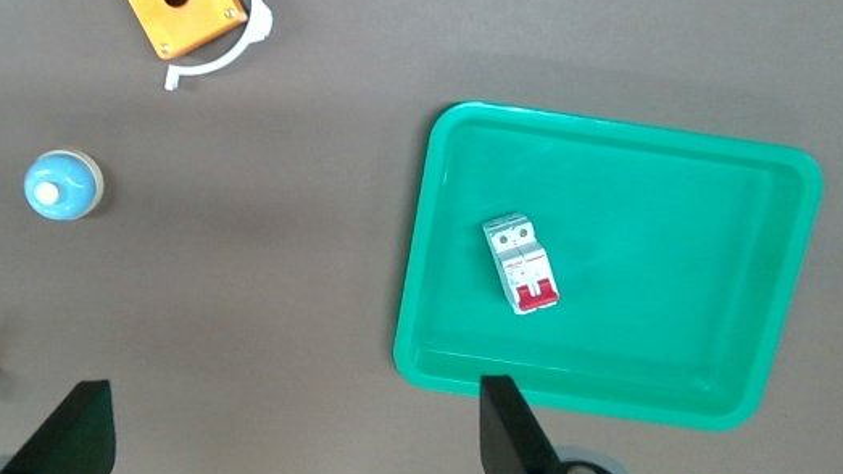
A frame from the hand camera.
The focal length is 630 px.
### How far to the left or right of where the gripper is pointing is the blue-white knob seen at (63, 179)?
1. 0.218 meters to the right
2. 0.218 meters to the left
2.

